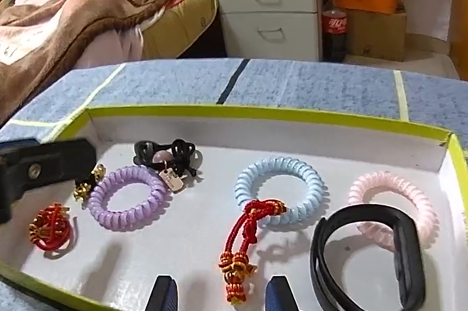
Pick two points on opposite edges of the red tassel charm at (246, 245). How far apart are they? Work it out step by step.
Actual size ~ 5.0 cm
Endpoints: (226, 292), (267, 200)
Apparent size = sqrt((267 - 226)**2 + (292 - 200)**2) = 101 px
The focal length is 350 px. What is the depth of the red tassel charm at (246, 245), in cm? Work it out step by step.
Depth = focal length * actual size / apparent size = 350 * 5.0 / 101 = 17.3 cm
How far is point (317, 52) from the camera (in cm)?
124.1
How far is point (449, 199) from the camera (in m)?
0.177
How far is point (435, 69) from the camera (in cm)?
125.1
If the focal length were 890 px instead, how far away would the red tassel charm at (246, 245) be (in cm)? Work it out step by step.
Depth = focal length * actual size / apparent size = 890 * 5.0 / 101 = 44.1 cm
